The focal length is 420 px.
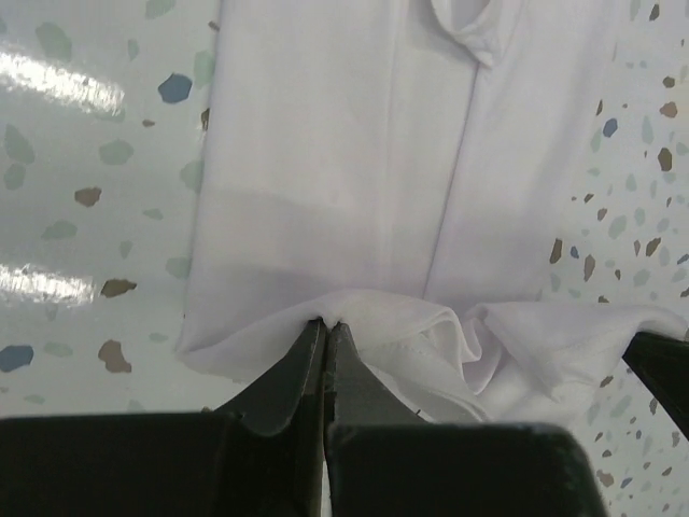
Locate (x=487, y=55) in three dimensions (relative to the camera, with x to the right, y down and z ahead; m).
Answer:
(0.083, -0.126, 0.254)

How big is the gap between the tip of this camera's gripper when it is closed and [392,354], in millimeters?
30

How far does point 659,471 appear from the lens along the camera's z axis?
16.30 inches

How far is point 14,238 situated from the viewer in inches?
7.20

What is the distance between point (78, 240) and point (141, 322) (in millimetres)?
48

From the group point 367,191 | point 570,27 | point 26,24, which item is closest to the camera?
point 26,24

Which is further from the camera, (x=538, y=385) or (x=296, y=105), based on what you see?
(x=296, y=105)

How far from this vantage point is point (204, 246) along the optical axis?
21.3 centimetres

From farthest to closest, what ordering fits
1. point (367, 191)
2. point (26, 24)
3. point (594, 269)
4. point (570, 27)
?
point (594, 269) → point (570, 27) → point (367, 191) → point (26, 24)

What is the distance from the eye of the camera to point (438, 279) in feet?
0.891

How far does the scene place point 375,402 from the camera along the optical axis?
0.080 m

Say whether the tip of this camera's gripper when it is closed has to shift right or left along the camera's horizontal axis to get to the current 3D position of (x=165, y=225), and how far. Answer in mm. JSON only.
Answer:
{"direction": "left", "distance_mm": 83}

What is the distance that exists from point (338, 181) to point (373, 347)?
0.107 metres

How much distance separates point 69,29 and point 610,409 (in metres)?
0.459

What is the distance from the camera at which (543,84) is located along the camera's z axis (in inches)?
10.81

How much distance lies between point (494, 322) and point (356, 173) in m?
0.109

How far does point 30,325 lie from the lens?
0.627ft

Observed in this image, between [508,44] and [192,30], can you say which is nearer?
[192,30]

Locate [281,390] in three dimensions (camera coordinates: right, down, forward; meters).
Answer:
(-0.014, 0.026, 0.086)

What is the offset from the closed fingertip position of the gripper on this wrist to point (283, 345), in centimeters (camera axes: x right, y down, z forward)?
(-2.0, 1.0, 2.7)

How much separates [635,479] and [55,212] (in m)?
0.516

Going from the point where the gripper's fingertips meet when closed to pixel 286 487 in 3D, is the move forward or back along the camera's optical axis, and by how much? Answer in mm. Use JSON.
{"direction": "back", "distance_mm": 93}

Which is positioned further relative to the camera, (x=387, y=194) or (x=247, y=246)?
(x=387, y=194)

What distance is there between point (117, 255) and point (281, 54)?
128mm

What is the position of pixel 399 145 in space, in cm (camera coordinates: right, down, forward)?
(2.8, -6.7, 24.4)

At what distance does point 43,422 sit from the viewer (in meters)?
0.033

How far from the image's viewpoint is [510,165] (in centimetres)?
27.7
